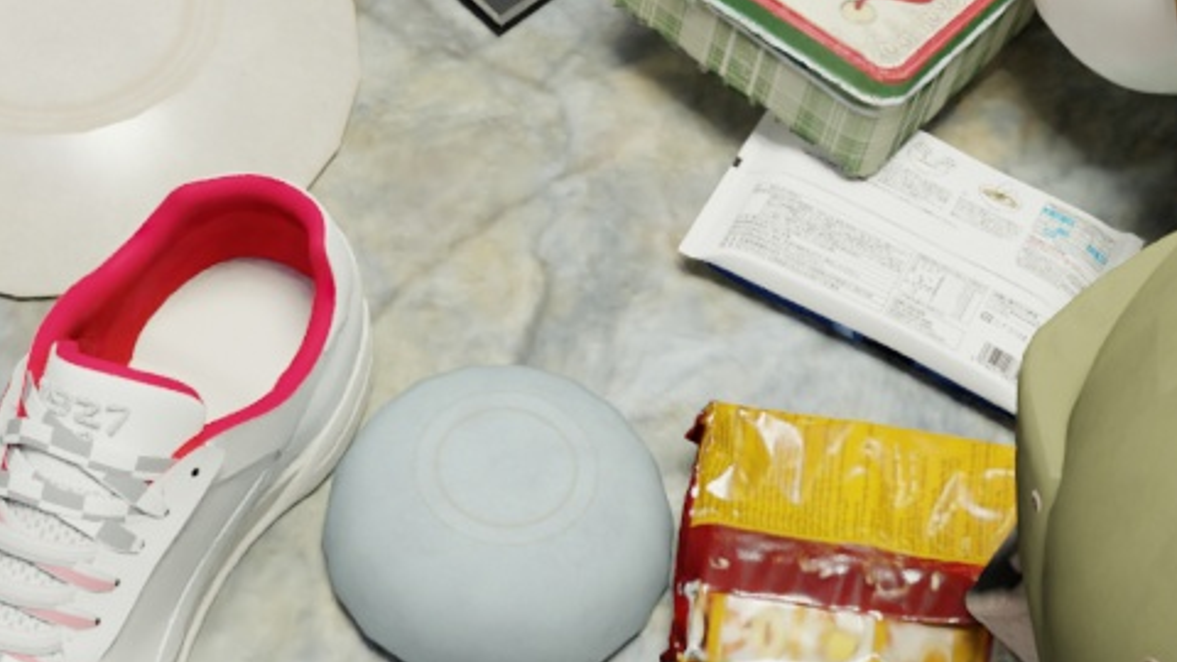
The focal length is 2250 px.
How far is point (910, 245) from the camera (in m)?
0.737
